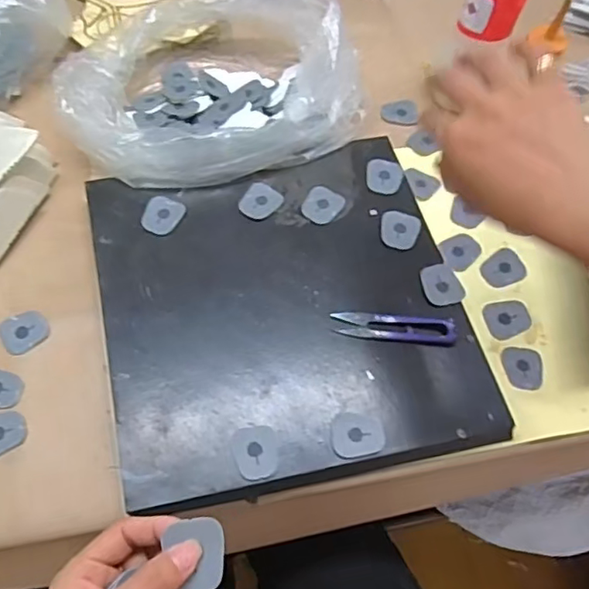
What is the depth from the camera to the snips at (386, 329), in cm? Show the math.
Opposite edges: (332, 320), (455, 329)
True size across the line of sight ≈ 10.1 cm
Size in pixels = √((455 − 332)² + (329 − 320)²) = 123 px
Focal length ≈ 570 px
Depth = focal length × true size ÷ size in pixels = 570 × 10.1 ÷ 123 = 46.8 cm
